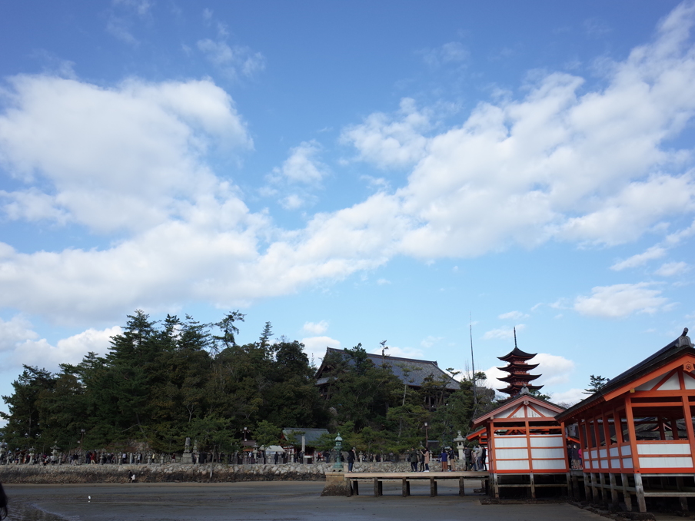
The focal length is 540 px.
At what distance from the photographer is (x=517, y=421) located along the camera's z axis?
65.4 feet

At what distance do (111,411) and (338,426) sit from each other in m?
19.6

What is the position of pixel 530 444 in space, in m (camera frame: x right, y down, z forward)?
(6.79, 6.84, 19.81)

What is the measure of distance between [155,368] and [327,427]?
17570 mm

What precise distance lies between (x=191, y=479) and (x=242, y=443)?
4992mm

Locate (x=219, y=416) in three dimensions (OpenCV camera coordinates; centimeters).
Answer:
(-1026, 1259, 4317)

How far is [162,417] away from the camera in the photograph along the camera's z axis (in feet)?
143

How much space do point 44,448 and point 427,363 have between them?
142 ft

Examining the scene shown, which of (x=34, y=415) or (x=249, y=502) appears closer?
(x=249, y=502)

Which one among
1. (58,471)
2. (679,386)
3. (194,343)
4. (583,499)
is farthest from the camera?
(194,343)

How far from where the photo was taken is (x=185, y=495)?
90.8ft

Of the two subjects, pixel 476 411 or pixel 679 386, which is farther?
pixel 476 411

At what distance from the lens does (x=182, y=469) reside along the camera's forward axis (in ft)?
135

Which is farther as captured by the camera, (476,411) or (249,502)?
(476,411)

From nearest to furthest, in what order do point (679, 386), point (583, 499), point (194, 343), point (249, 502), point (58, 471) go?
point (679, 386) < point (583, 499) < point (249, 502) < point (58, 471) < point (194, 343)

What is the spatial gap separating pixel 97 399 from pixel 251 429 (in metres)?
13.0

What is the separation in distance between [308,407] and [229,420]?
33.4 ft

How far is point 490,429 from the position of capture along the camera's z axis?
20.2m

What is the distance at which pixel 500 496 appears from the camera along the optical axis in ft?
67.3

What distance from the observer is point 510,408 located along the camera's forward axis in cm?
1997

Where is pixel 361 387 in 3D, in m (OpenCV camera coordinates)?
(1.35, 12.09, 50.76)

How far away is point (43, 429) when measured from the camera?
5022cm

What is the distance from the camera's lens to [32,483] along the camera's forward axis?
4462cm
